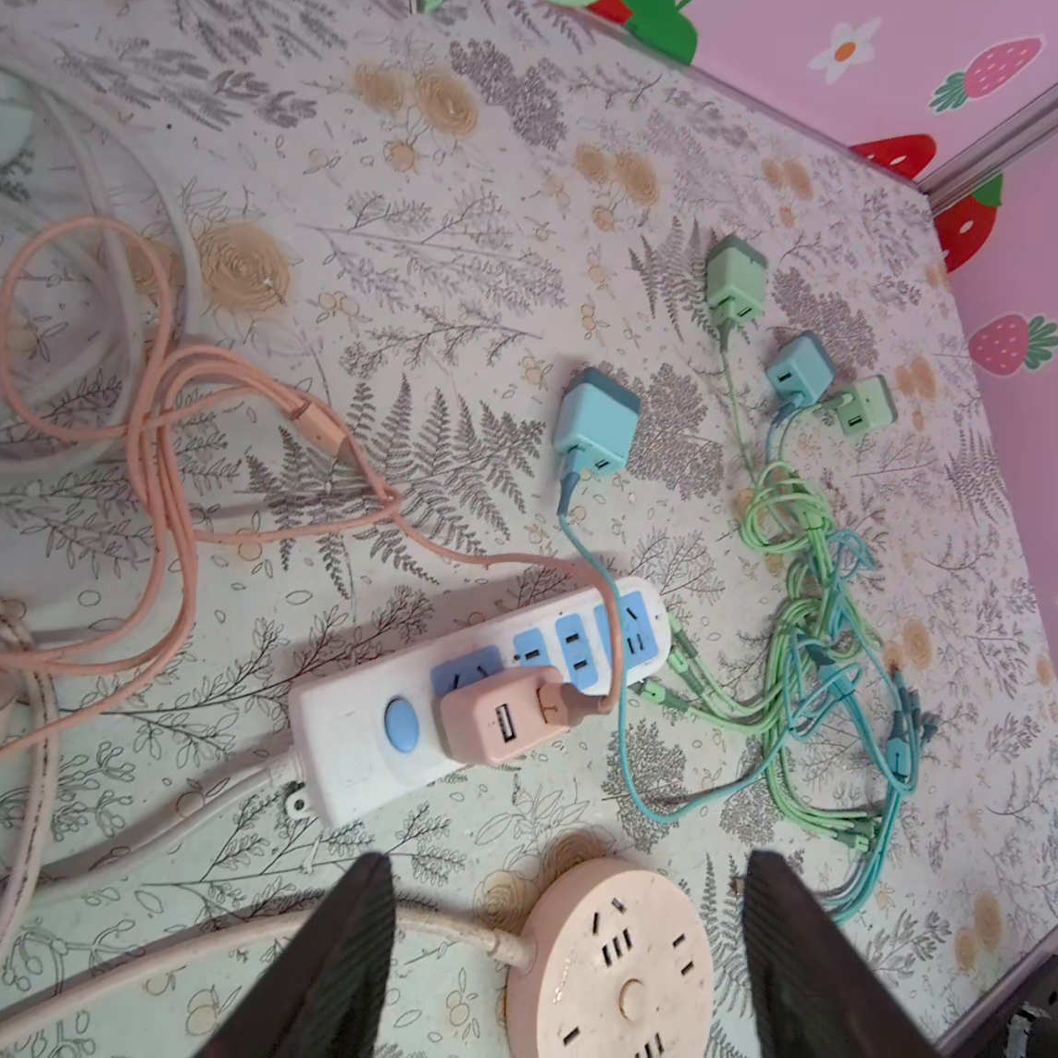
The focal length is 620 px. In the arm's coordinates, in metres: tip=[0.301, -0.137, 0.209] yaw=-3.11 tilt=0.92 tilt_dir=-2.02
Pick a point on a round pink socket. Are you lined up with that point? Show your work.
Round pink socket: pixel (618, 966)
Going straight down, the gripper lands at: (328, 810)
Offset right in the image ~ 0.133 m
Offset up in the image ~ -0.068 m
Image right, in the arm's axes = (cos(yaw), sin(yaw)) = (cos(-3.11), sin(-3.11)) = (-1.000, -0.032)
Image up, in the arm's axes = (-sin(yaw), cos(yaw)) = (0.032, -1.000)
Move = offset right * image right + offset up * image up = 0.133 * (-1.000, -0.032) + (-0.068) * (0.032, -1.000) = (-0.135, 0.064) m
New position = tip + move = (0.301, -0.137) + (-0.135, 0.064) = (0.166, -0.073) m
Distance to move = sqrt((-0.135)**2 + 0.064**2) = 0.149 m
Lined up (within 0.02 m)? 0.149 >= 0.02, so no
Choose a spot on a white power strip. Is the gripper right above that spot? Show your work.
White power strip: pixel (345, 726)
Going straight down, the gripper lands at: (328, 810)
Offset right in the image ~ 0.003 m
Offset up in the image ~ 0.028 m
Image right, in the arm's axes = (cos(yaw), sin(yaw)) = (cos(-3.11), sin(-3.11)) = (-1.000, -0.032)
Image up, in the arm's axes = (-sin(yaw), cos(yaw)) = (0.032, -1.000)
Move = offset right * image right + offset up * image up = 0.003 * (-1.000, -0.032) + 0.028 * (0.032, -1.000) = (-0.002, -0.028) m
New position = tip + move = (0.301, -0.137) + (-0.002, -0.028) = (0.299, -0.165) m
Distance to move = sqrt((-0.002)**2 + (-0.028)**2) = 0.028 m
Lined up (within 0.02 m)? 0.028 >= 0.02, so no
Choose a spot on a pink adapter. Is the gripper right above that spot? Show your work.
Pink adapter: pixel (498, 716)
Going straight down, the gripper lands at: (328, 810)
Offset right in the image ~ 0.047 m
Offset up in the image ~ 0.030 m
Image right, in the arm's axes = (cos(yaw), sin(yaw)) = (cos(-3.11), sin(-3.11)) = (-1.000, -0.032)
Image up, in the arm's axes = (-sin(yaw), cos(yaw)) = (0.032, -1.000)
Move = offset right * image right + offset up * image up = 0.047 * (-1.000, -0.032) + 0.030 * (0.032, -1.000) = (-0.046, -0.032) m
New position = tip + move = (0.301, -0.137) + (-0.046, -0.032) = (0.255, -0.169) m
Distance to move = sqrt((-0.046)**2 + (-0.032)**2) = 0.056 m
Lined up (within 0.02 m)? 0.056 >= 0.02, so no
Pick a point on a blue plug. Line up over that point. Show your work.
Blue plug: pixel (592, 417)
Going straight down, the gripper lands at: (328, 810)
Offset right in the image ~ 0.120 m
Offset up in the image ~ 0.183 m
Image right, in the arm's axes = (cos(yaw), sin(yaw)) = (cos(-3.11), sin(-3.11)) = (-1.000, -0.032)
Image up, in the arm's axes = (-sin(yaw), cos(yaw)) = (0.032, -1.000)
Move = offset right * image right + offset up * image up = 0.120 * (-1.000, -0.032) + 0.183 * (0.032, -1.000) = (-0.114, -0.187) m
New position = tip + move = (0.301, -0.137) + (-0.114, -0.187) = (0.187, -0.324) m
Distance to move = sqrt((-0.114)**2 + (-0.187)**2) = 0.219 m
Lined up to begin with (within 0.02 m)? 0.219 >= 0.02, so no
